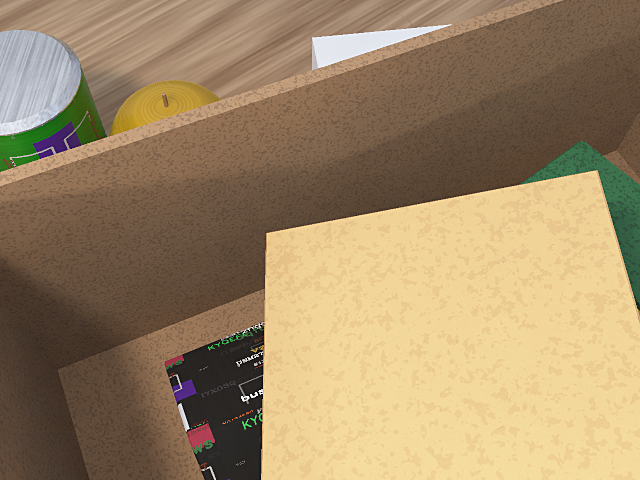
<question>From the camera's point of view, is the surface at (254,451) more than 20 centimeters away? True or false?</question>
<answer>True.</answer>
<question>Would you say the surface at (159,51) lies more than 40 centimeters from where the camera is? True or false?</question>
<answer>True.</answer>
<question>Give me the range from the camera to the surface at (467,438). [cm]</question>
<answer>The depth is 25.5 centimeters.</answer>
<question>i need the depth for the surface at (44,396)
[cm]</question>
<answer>35.5 centimeters.</answer>
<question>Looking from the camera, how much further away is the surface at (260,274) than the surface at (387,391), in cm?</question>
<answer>It's 15.6 centimeters farther away.</answer>
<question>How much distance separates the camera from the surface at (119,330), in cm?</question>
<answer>It's about 41.2 centimeters away.</answer>
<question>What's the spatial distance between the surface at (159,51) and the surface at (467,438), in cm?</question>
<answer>Looks like 39.8 centimeters.</answer>
